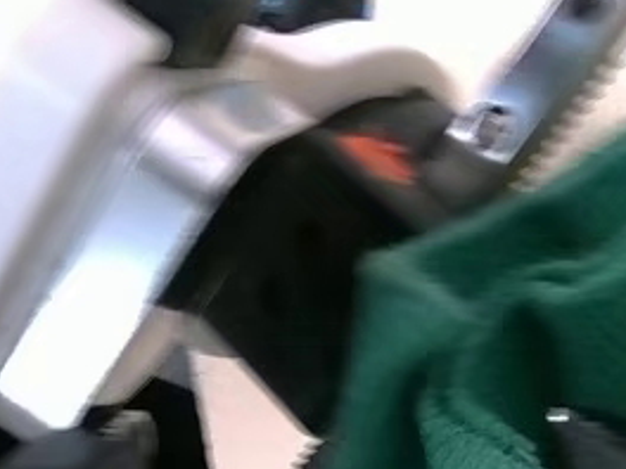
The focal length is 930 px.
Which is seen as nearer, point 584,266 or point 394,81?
point 584,266

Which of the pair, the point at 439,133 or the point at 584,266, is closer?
the point at 584,266

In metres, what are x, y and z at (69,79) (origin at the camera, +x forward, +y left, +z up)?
(0.096, 0.025, 0.015)

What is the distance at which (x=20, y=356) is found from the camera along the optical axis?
4.20 inches

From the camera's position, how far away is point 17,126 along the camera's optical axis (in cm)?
9.6

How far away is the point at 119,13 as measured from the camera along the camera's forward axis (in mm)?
101

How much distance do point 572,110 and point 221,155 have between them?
0.191ft

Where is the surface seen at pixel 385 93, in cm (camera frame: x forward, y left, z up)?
(15.6, -1.2, 2.2)

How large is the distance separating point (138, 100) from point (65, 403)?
1.42 inches

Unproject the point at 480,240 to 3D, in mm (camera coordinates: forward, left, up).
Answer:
(122, -21, -1)

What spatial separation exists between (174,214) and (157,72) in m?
0.01

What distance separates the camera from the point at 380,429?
0.11 metres

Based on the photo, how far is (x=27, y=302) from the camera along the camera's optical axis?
0.10 metres

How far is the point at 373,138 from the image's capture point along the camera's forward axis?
0.14 m

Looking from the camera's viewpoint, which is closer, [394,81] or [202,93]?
[202,93]

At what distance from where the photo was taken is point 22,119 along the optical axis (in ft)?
0.32

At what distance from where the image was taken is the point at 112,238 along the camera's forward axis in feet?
0.33

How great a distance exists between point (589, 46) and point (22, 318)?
0.274 ft

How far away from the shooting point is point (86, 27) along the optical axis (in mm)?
97

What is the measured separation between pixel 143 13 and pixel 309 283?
43mm

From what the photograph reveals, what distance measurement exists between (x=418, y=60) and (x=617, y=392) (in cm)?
8.1
